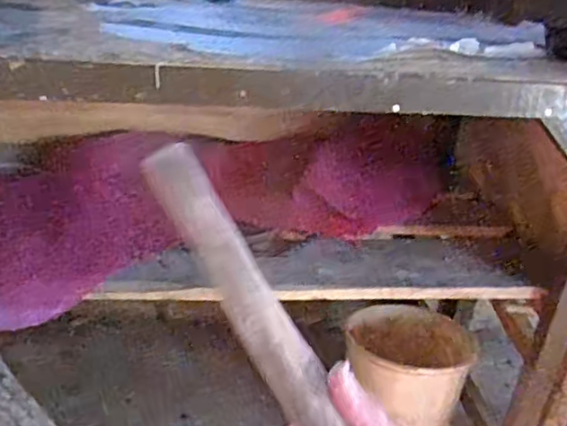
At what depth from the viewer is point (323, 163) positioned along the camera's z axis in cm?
94.4

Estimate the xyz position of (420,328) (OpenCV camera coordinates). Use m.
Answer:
(0.252, 0.215, 1.128)

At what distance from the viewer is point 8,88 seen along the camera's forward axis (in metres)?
0.65

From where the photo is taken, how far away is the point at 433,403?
1014 mm

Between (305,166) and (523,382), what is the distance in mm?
483

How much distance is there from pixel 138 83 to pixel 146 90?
11 mm

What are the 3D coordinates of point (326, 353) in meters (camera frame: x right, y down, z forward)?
(0.079, 0.260, 1.118)

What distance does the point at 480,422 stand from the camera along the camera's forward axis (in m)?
1.05

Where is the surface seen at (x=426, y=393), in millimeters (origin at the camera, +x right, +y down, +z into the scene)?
(237, 301, 1010)

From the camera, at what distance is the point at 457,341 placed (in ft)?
3.67

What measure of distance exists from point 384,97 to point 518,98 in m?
0.19

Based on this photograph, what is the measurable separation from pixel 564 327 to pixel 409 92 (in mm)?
440

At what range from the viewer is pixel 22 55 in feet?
2.07

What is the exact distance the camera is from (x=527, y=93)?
0.75m

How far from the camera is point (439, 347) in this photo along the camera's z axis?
110.1 cm

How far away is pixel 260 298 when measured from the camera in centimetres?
23.7

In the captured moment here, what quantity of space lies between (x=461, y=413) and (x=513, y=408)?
105 mm
